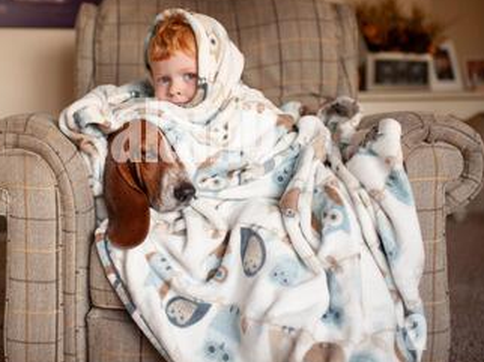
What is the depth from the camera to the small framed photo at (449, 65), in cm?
192.3
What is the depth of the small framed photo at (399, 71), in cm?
185.0
